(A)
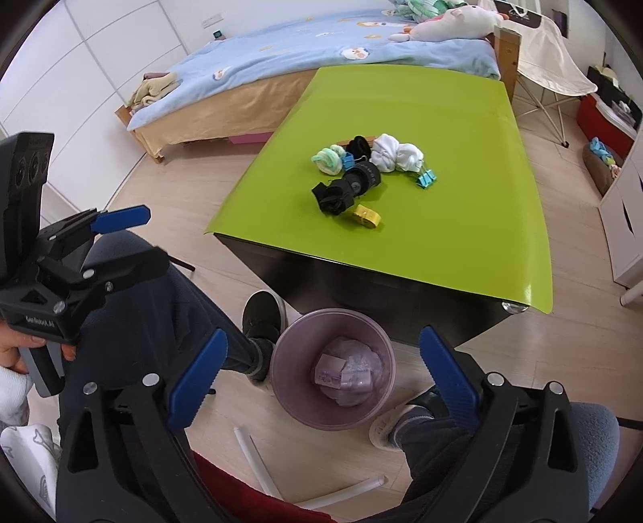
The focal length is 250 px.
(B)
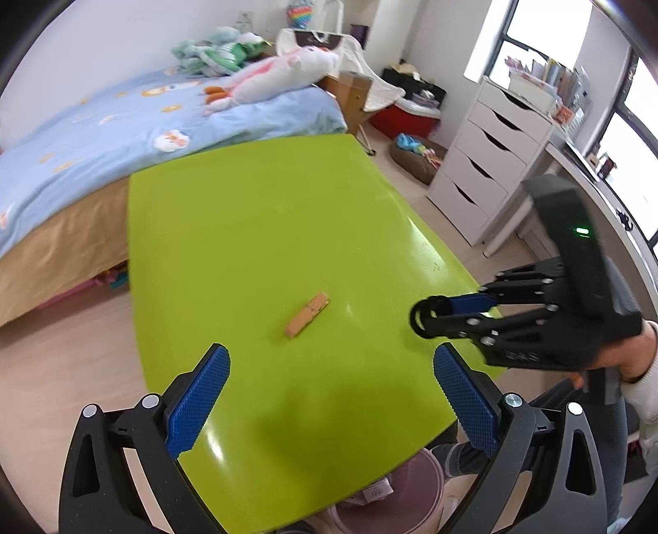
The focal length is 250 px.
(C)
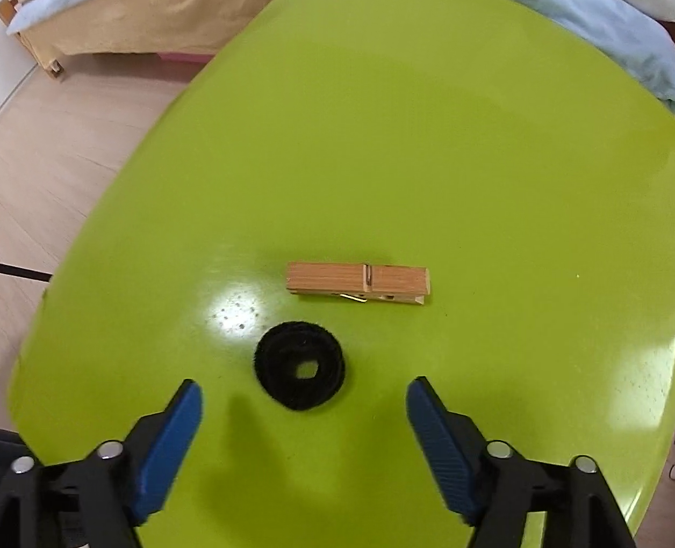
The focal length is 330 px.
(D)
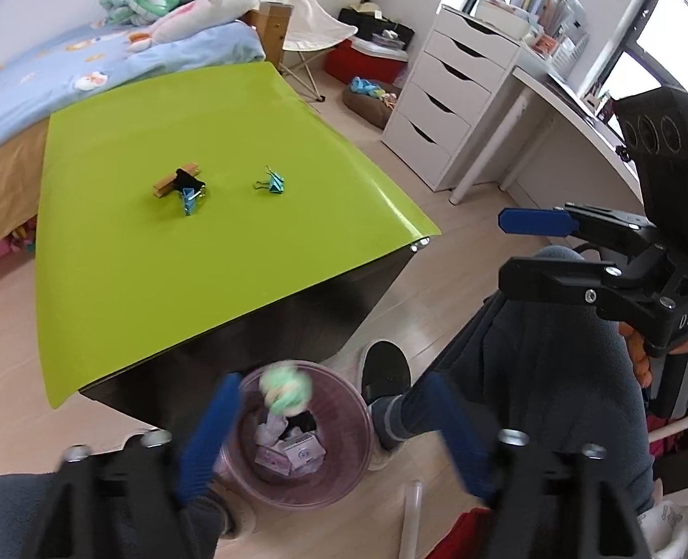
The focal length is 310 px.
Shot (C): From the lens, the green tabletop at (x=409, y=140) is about 17.3 cm away.
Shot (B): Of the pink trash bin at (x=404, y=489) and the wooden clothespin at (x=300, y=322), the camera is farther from the pink trash bin.
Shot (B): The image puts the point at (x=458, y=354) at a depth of 9.5 cm.
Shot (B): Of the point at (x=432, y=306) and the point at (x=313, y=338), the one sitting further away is the point at (x=313, y=338).
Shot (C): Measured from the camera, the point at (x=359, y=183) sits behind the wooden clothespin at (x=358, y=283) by 3.0 cm.
